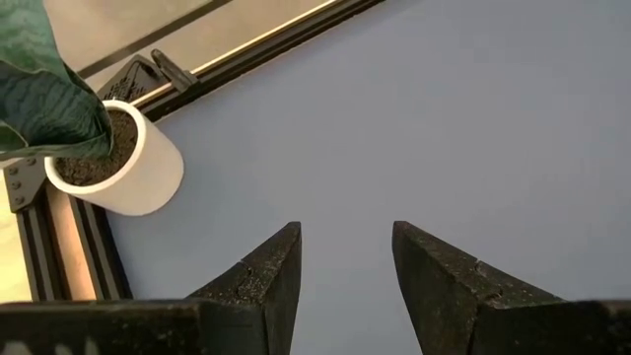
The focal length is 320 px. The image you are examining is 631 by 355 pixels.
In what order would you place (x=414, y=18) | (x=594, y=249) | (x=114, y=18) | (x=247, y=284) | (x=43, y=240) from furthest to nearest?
(x=114, y=18) > (x=414, y=18) > (x=43, y=240) > (x=594, y=249) > (x=247, y=284)

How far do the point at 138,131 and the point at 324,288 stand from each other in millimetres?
224

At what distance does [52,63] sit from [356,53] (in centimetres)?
30.2

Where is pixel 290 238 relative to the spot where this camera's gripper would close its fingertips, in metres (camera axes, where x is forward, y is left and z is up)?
(-0.019, 0.018, 0.002)

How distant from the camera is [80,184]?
0.28 m

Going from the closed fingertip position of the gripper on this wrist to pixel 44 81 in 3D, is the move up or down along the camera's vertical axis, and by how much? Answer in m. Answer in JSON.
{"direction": "up", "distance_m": 0.076}

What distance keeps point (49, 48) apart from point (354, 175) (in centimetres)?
26.4

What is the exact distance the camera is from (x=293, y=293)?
87 mm

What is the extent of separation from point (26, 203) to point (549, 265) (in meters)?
0.53

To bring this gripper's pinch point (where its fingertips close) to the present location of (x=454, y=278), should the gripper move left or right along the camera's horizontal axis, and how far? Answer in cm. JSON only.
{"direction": "right", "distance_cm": 1.8}

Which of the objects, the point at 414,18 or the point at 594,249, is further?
the point at 414,18

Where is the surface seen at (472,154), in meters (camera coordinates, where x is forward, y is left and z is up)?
(0.329, -0.159, 0.026)

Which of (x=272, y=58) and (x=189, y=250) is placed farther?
(x=272, y=58)

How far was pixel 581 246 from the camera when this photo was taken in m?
0.28

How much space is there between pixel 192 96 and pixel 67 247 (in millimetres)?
213

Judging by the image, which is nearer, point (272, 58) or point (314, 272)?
point (314, 272)

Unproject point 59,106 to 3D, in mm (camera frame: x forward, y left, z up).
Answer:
(204, 167, 47)

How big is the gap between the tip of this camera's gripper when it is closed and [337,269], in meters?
0.20

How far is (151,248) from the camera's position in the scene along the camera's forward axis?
32.7cm

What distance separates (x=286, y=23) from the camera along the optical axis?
0.41m

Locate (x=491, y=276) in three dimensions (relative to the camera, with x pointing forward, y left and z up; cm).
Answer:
(6.7, -3.6, -2.0)

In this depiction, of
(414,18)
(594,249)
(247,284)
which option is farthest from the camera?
(414,18)

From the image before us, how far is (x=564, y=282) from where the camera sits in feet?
0.90

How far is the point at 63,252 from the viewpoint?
332 millimetres

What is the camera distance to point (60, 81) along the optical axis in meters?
0.20

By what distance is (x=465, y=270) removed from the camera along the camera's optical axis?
0.229 feet

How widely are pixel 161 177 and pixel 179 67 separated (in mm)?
154
